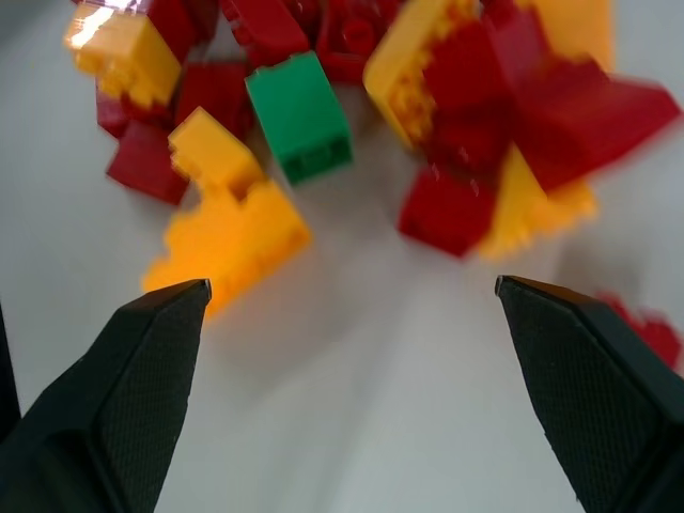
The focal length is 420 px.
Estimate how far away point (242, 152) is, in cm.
14.9
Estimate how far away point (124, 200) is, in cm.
18.1
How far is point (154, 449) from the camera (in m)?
0.070
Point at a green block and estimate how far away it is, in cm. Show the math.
Location: (300, 114)
Endpoints: (280, 64), (323, 171)
Apparent size = sqrt((323 - 280)**2 + (171 - 64)**2) = 115 px
True size ~ 4.2 cm
Distance from the camera = focal length * true size / apparent size = 420 * 4.2 / 115 = 15.3 cm
